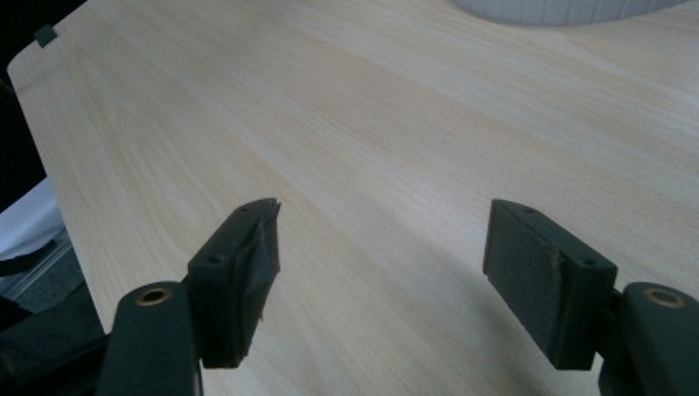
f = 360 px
Distance of point [365, 319] from the lens?
13.6cm
the depth at point [63, 56]?
35.2cm
Could you estimate how far point [493, 185] is from the camera?
14.4cm
What's the range from the camera to point [327, 240]?
15.8cm
Which is farther out, point [279, 294] or point [511, 220]?
point [279, 294]
